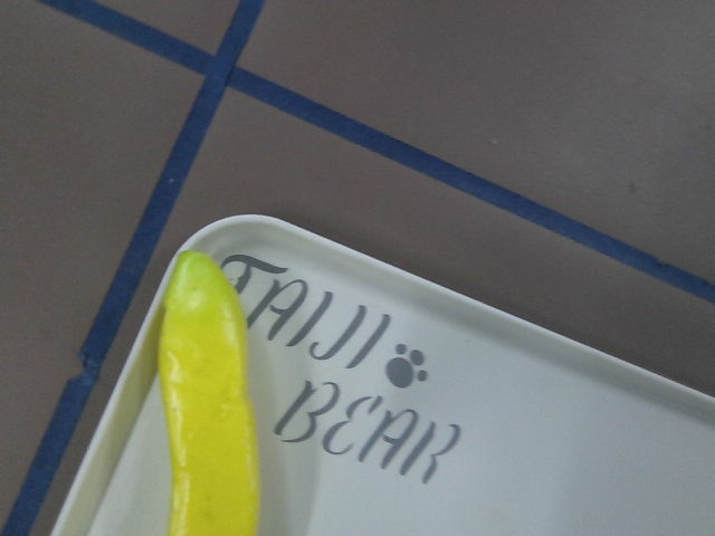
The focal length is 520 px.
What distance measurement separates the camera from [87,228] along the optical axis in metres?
0.211

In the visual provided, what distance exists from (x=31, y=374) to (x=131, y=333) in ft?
0.132

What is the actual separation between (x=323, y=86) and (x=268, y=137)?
3.4 cm

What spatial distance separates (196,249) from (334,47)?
11.0 centimetres

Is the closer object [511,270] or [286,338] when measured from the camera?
[286,338]

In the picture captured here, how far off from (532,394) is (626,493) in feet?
0.234

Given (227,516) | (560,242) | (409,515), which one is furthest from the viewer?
(560,242)

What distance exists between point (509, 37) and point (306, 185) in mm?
125

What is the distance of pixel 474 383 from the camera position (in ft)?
0.791

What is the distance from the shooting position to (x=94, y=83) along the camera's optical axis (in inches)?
8.41

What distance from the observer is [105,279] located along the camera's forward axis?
0.212 meters

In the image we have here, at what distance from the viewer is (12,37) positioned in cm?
20.8

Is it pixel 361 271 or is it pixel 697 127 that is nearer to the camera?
pixel 361 271

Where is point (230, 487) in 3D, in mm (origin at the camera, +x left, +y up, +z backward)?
(47, -79, -190)

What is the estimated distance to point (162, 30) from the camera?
0.220 metres

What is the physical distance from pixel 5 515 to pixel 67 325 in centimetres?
7.7

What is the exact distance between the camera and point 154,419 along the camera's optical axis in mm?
212

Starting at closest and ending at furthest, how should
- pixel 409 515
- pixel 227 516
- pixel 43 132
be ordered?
1. pixel 227 516
2. pixel 43 132
3. pixel 409 515

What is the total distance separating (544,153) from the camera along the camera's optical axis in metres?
0.254

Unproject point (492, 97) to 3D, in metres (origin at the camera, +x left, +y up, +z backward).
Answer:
(-0.064, 0.083, -0.250)

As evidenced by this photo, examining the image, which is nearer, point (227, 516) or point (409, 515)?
point (227, 516)

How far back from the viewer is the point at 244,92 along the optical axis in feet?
0.742

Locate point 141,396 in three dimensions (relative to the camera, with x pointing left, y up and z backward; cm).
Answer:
(8.7, -5.1, -20.8)
